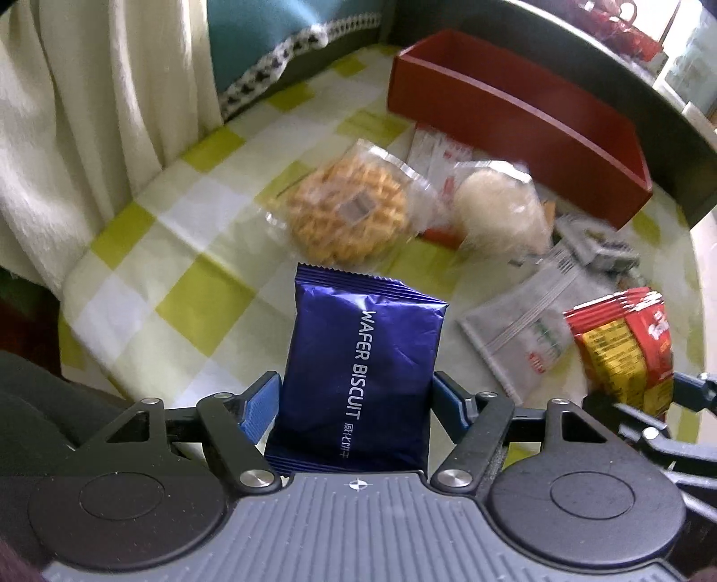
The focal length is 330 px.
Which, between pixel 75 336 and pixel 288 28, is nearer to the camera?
pixel 75 336

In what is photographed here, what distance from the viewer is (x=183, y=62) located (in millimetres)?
186

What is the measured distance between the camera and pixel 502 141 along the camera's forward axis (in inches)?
10.97

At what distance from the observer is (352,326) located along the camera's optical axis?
135mm

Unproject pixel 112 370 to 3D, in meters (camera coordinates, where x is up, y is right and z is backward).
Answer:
(-0.046, -0.170, -0.184)

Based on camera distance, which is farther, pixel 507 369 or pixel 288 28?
pixel 288 28

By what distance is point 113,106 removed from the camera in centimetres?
17.0

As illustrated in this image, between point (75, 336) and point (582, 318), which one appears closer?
point (582, 318)

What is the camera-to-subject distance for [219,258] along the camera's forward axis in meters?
0.22

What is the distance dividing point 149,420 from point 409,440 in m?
0.10

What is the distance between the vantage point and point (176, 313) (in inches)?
8.10

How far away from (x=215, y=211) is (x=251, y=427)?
7.64 inches

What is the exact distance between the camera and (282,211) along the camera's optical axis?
24.5cm

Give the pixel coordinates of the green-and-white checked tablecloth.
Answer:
[148, 287]

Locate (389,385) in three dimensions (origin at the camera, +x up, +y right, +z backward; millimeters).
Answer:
(-32, 12, -131)

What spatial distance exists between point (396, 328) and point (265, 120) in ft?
0.88

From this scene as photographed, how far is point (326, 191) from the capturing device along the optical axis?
220 mm

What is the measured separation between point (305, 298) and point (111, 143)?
224mm
